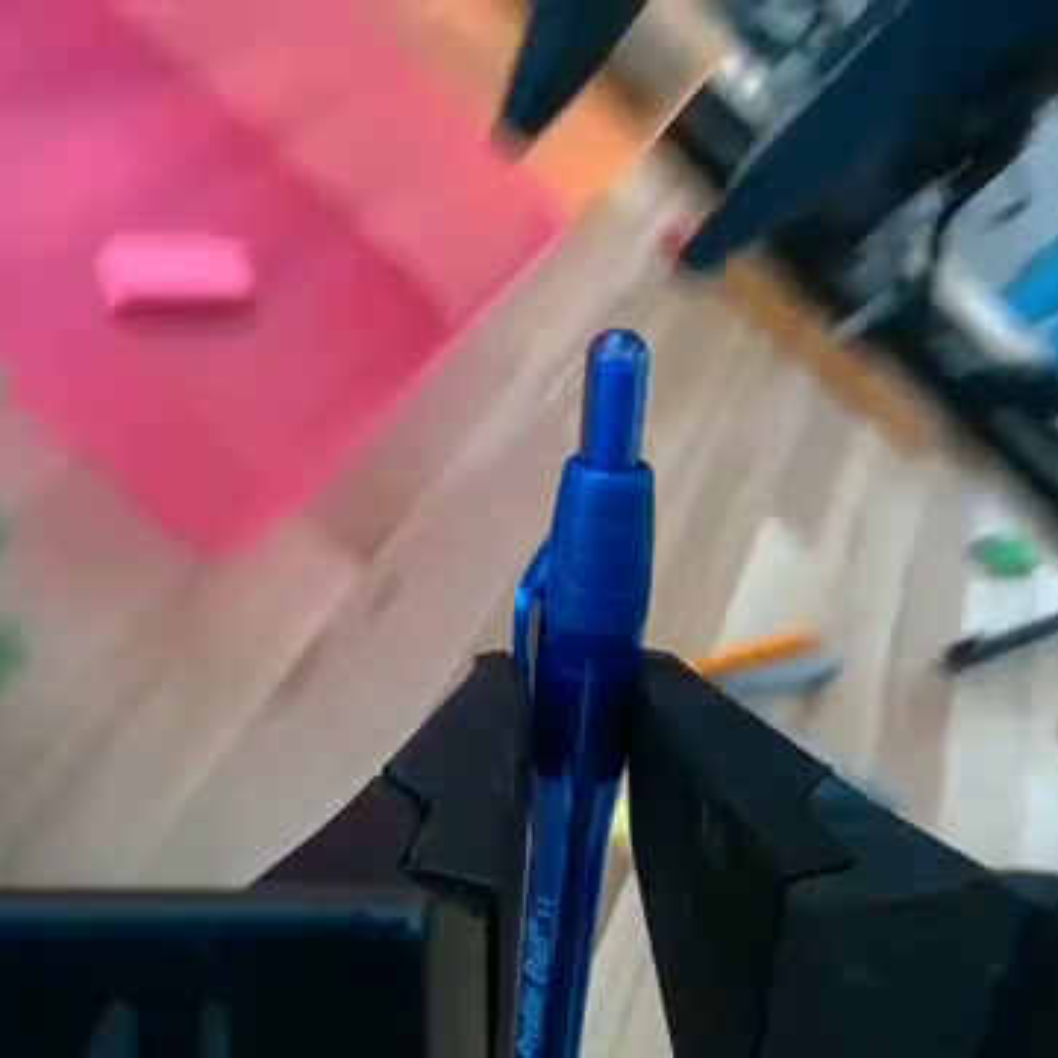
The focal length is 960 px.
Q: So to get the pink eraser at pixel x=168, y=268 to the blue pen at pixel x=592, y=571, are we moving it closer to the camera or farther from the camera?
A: closer
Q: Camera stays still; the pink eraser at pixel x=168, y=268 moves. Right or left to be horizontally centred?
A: right
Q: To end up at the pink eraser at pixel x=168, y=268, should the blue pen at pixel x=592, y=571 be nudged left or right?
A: left
